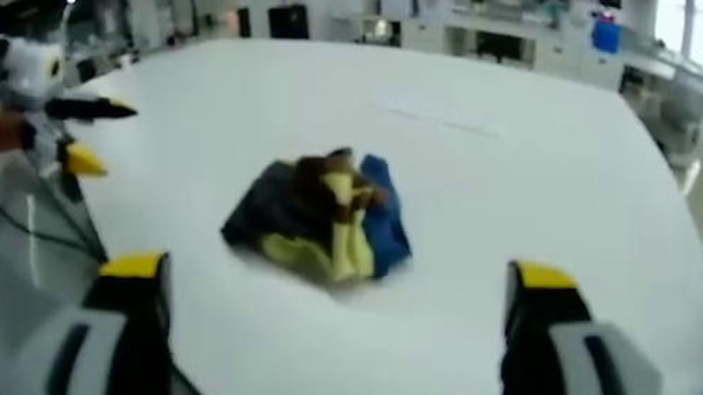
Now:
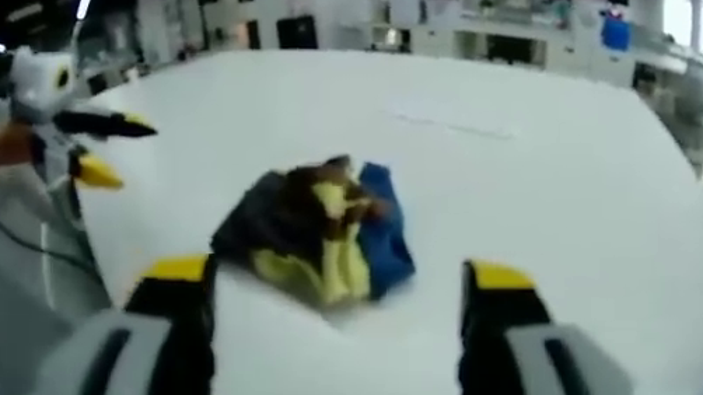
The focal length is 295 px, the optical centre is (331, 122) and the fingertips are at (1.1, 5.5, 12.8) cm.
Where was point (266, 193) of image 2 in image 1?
[276, 182]
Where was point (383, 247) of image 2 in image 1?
[384, 232]
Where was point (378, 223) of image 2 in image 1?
[379, 210]
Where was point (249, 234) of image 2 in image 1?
[262, 220]
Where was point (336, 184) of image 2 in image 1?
[344, 174]
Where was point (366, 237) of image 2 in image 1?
[369, 222]
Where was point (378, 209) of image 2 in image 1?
[379, 197]
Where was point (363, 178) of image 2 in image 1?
[364, 169]
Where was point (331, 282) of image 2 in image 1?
[340, 262]
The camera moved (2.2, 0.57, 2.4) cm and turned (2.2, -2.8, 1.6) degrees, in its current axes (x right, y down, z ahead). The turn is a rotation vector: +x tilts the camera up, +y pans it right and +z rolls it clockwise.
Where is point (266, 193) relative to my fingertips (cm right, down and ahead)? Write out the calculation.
Same point in image 1: (276, 182)
Lens distortion: small
Corrected for the turn = (276, 182) rotated by (-2.2, 2.8, -1.6) degrees = (292, 195)
Parallax in x = 292 - 266 = 26 px
Pixels from centre = 292 - 331 = -39 px
Depth = (focal length · move right - pixels from centre · move ahead) / parallax = (295 · 2.2 - (-39) · 2.4) / 26 = (649 - (-93.6)) / 26 = 742.6 / 26 = 28.6 cm
Right of the camera ≈ -6.5 cm
Down from the camera ≈ 7.2 cm
From the fingertips = (right, down, depth) - fingertips = (-6.5, 7.2, 28.6) - (1.1, 5.5, 12.8) = (-7.6, 1.7, 15.8) cm
Between the fingers? no
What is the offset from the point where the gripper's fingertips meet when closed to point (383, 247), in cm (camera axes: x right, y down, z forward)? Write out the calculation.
Same point in image 1: (384, 232)
Lens distortion: small
Corrected for the turn = (384, 232) rotated by (-2.2, 2.8, -1.6) degrees = (403, 245)
Parallax in x = 403 - 383 = 20 px
Pixels from centre = 403 - 331 = 72 px
Depth = (focal length · move right - pixels from centre · move ahead) / parallax = (295 · 2.2 - 72 · 2.4) / 20 = (649 - 172.8) / 20 = 476.2 / 20 = 23.8 cm
Right of the camera ≈ 4.5 cm
Down from the camera ≈ 10.9 cm
From the fingertips = (right, down, depth) - fingertips = (4.5, 10.9, 23.8) - (1.1, 5.5, 12.8) = (3.4, 5.4, 11.0) cm
Between the fingers? no
